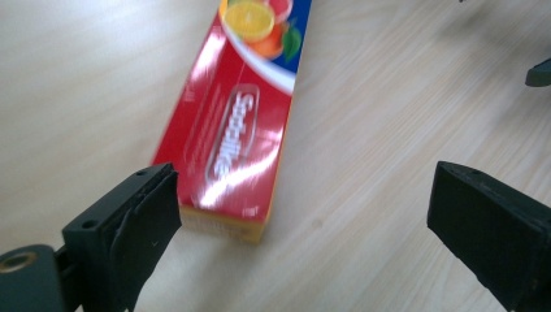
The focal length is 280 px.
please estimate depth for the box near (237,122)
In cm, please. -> Approximately 15.1 centimetres.
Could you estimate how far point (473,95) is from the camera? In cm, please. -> It's 23.4 centimetres away.
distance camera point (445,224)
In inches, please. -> Approximately 3.4 inches.
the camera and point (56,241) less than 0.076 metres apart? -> no
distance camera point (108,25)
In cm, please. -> Its depth is about 21.0 centimetres.
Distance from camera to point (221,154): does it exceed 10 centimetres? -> yes
